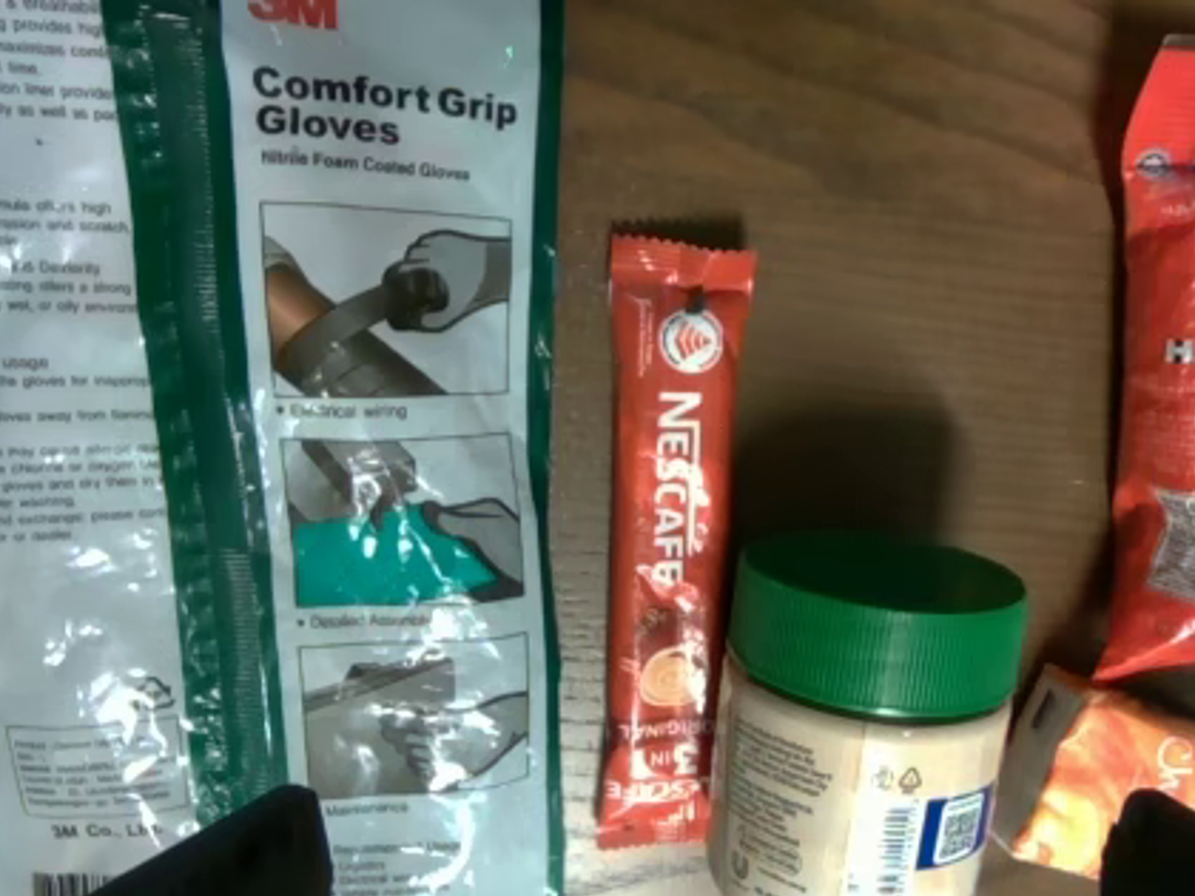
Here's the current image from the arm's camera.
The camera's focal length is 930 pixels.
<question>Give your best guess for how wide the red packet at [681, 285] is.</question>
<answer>0.03 meters</answer>
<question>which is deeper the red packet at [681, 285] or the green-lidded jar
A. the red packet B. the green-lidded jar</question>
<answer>A</answer>
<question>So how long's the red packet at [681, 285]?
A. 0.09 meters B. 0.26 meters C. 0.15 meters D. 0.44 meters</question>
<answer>C</answer>
